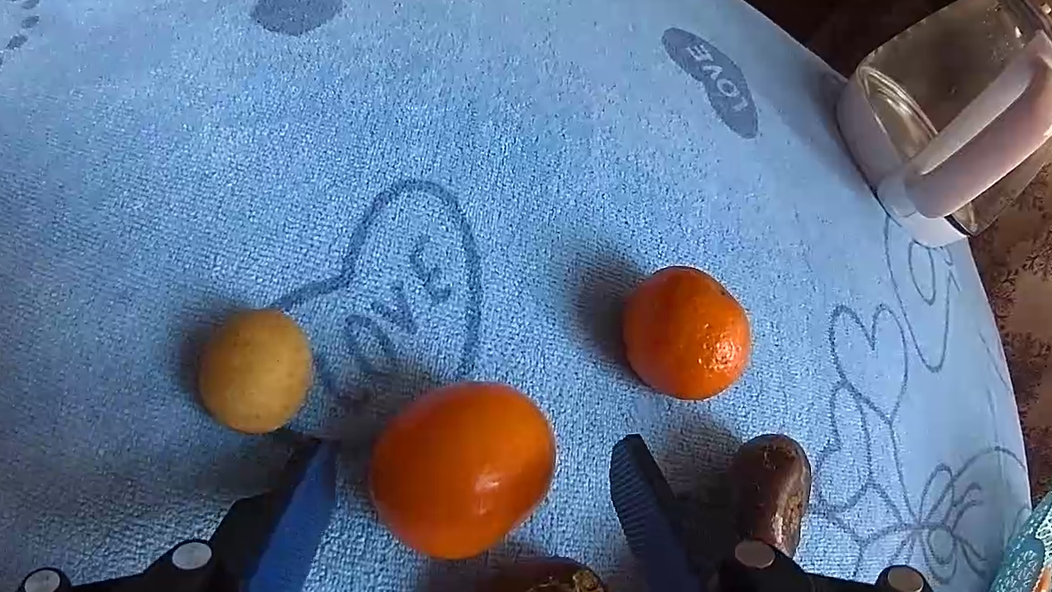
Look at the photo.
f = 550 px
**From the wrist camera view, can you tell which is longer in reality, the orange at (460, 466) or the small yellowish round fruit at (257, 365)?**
orange

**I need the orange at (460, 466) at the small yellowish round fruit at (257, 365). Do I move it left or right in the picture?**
left

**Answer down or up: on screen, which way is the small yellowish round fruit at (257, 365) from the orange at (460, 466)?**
up

